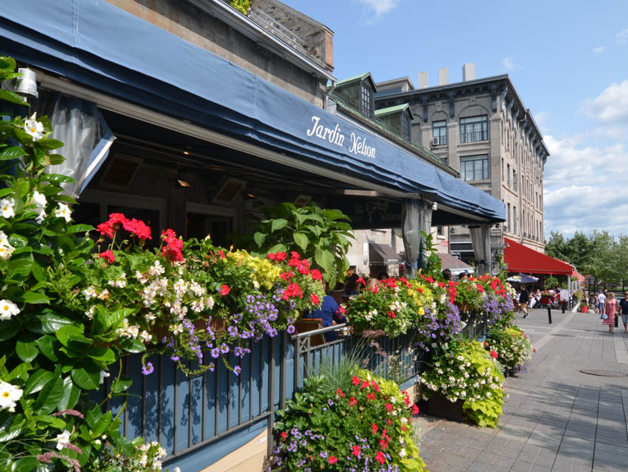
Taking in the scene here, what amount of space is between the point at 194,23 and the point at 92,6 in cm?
643

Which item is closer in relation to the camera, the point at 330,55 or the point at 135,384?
the point at 135,384

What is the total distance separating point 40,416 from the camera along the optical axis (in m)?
1.89

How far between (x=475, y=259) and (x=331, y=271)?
7093mm

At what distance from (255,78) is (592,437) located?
592 centimetres

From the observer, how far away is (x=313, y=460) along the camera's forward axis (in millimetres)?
3416

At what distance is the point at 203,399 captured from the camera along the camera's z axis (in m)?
3.11

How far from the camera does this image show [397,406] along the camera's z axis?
152 inches

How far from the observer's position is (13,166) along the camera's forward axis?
2.16 metres

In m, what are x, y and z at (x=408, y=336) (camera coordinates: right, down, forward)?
(1.26, 1.35, 5.80)

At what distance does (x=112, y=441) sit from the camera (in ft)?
7.59

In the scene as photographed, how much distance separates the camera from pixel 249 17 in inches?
364

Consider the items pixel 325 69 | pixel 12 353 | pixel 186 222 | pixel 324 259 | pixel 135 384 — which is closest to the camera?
pixel 12 353

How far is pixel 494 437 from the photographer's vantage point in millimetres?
5433

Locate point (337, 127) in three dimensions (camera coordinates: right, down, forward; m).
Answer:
(0.25, -1.21, 4.88)

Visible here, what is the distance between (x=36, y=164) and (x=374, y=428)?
3.05 m

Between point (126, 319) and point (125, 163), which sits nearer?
point (126, 319)

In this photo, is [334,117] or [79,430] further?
[334,117]

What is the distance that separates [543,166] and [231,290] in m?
62.9

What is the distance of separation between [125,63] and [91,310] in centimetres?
154

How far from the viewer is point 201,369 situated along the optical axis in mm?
2857

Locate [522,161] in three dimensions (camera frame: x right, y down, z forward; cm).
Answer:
(1989, -705, 4235)

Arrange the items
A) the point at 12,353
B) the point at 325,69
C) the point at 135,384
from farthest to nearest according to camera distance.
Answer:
the point at 325,69 → the point at 135,384 → the point at 12,353
